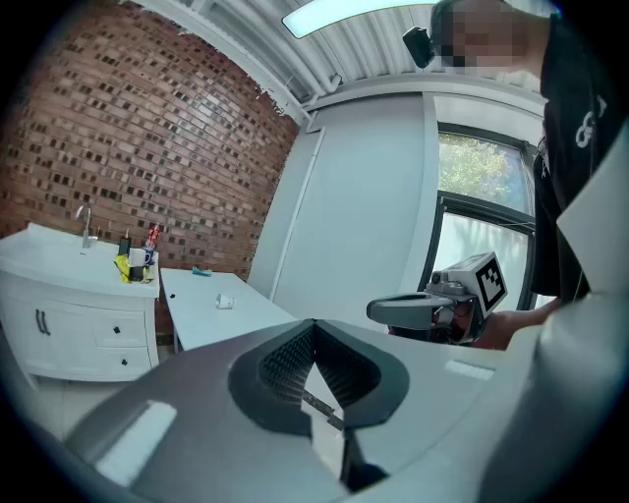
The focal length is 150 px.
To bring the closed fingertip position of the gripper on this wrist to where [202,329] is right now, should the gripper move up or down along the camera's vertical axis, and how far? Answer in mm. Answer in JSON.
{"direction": "down", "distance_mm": 259}

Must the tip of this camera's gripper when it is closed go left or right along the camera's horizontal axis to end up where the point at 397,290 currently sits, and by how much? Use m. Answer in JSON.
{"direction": "right", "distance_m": 0.461}

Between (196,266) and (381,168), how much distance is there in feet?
5.240

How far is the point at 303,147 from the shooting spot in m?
1.381

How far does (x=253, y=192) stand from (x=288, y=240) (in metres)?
0.576

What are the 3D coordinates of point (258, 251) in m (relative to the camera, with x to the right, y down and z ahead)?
(-0.563, 0.028, 1.434)

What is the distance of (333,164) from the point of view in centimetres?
114.2

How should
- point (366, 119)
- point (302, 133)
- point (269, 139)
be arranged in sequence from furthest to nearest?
point (302, 133) → point (269, 139) → point (366, 119)

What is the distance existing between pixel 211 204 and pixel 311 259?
894 millimetres

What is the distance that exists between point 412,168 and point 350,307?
100.1 cm

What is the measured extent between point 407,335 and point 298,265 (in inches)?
40.20

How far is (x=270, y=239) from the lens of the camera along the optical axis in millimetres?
1372

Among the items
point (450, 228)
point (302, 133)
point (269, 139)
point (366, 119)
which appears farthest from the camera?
point (302, 133)

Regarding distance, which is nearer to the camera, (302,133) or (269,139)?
(269,139)

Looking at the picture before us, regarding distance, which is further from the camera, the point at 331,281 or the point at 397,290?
the point at 331,281

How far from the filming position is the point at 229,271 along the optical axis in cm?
126.8

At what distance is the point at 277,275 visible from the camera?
121.9cm

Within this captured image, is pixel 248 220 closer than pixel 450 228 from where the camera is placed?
No

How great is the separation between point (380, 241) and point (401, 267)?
200 millimetres

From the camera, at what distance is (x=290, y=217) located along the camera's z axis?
1.284 m

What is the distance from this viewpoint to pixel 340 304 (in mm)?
928

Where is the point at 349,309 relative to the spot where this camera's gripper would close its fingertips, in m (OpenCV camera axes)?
(0.209, 0.340, 0.780)

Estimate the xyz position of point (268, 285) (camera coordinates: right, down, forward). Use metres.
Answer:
(-0.419, 0.337, 1.287)

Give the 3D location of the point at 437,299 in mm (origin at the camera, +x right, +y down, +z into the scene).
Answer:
(153, 64, 149)

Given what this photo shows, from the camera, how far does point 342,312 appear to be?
2.984 feet

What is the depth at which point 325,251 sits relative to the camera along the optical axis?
1.049m

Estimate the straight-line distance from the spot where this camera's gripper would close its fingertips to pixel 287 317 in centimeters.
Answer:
80.6
